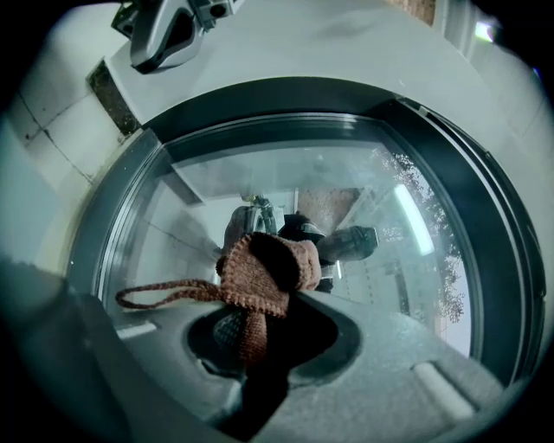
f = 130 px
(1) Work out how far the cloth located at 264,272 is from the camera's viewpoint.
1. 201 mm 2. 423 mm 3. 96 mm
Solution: 3.
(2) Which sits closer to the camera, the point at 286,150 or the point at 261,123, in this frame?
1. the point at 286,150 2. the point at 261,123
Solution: 2.
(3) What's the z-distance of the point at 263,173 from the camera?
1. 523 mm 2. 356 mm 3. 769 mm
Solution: 1.
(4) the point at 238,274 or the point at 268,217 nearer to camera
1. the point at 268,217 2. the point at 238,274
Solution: 2.
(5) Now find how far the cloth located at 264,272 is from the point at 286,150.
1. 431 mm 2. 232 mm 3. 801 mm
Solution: 1.
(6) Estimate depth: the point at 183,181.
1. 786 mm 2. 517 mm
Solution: 2.
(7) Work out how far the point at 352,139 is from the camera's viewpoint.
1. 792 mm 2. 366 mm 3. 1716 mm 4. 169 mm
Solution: 2.
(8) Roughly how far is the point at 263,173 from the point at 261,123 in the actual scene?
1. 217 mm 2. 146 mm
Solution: 1.
